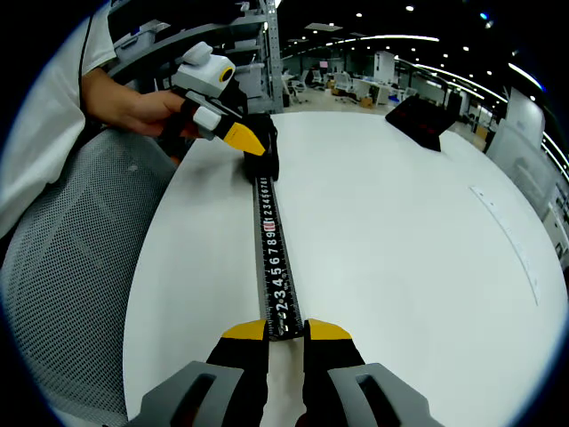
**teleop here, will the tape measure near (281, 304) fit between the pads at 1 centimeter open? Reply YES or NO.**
NO.

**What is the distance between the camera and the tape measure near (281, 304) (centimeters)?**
12.8 centimeters.

